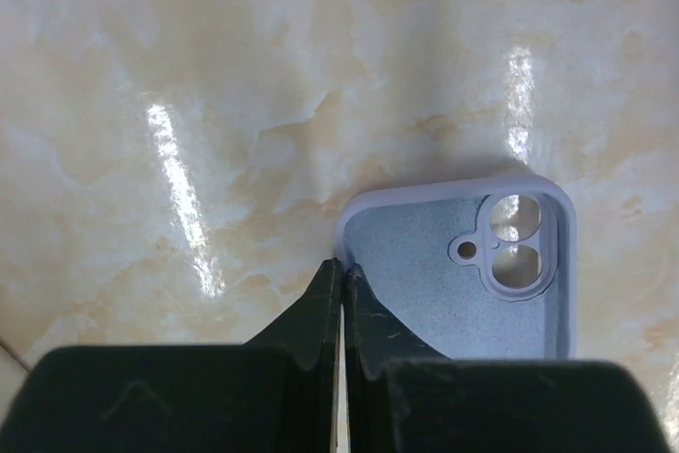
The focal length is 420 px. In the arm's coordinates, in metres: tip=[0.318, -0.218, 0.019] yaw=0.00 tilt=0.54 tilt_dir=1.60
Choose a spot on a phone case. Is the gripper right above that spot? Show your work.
Phone case: at (461, 246)
Going straight down, the gripper lands at: (340, 267)
Gap right in the picture: about 0.043 m
Gap up in the picture: about 0.010 m
Picture right, in the arm's axes = (cos(yaw), sin(yaw)) = (cos(0.00), sin(0.00)) = (1.000, 0.000)
Picture up, in the arm's axes = (-sin(yaw), cos(yaw)) = (0.000, 1.000)
Move = gap right * picture right + gap up * picture up = 0.043 * (1.000, 0.000) + 0.010 * (0.000, 1.000) = (0.043, 0.010) m
New position = tip + move = (0.318, -0.218) + (0.043, 0.010) = (0.361, -0.208) m
Length of the move = sqrt(0.043^2 + 0.010^2) = 0.044 m
Lined up (within 0.02 m)? 0.044 >= 0.02, so no
